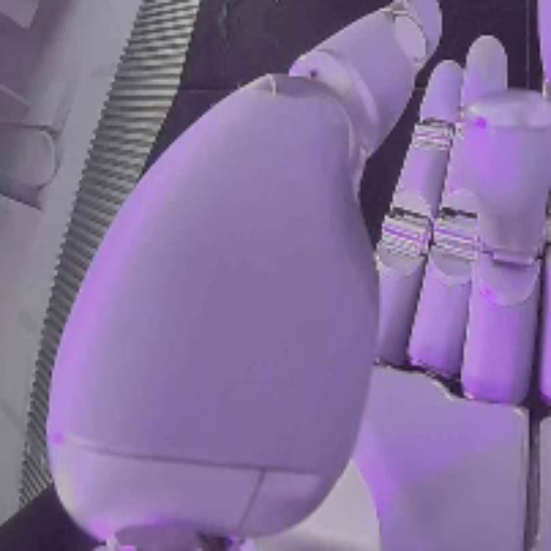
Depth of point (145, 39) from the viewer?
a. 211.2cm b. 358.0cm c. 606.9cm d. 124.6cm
d.
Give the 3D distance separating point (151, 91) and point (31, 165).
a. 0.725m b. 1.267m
a.
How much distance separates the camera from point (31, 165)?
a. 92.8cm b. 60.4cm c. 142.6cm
c.
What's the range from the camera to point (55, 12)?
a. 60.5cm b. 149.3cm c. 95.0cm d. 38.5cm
b.
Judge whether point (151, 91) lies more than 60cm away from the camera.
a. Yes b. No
a.
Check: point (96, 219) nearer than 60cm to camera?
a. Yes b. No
b.
